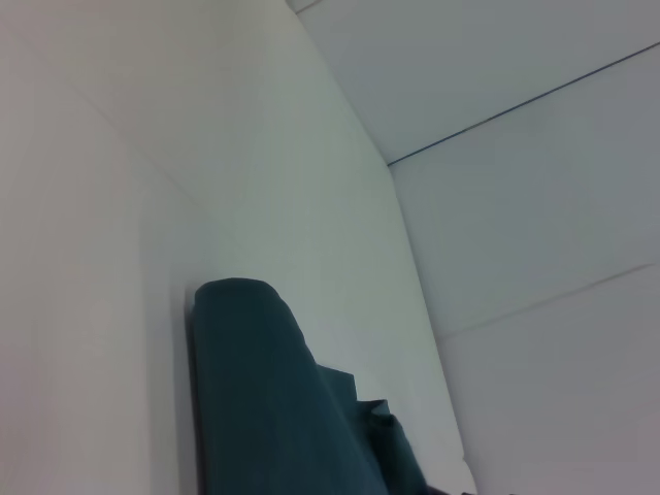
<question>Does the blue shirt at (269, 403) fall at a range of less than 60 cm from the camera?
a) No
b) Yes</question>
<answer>b</answer>
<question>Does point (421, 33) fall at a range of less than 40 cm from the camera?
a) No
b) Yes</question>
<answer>a</answer>
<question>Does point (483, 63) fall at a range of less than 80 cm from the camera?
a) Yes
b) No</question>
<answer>b</answer>
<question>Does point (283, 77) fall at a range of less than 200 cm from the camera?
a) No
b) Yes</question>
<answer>b</answer>
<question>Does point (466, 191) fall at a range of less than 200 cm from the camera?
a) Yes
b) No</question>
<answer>a</answer>
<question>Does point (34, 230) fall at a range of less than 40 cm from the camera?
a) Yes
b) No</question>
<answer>a</answer>
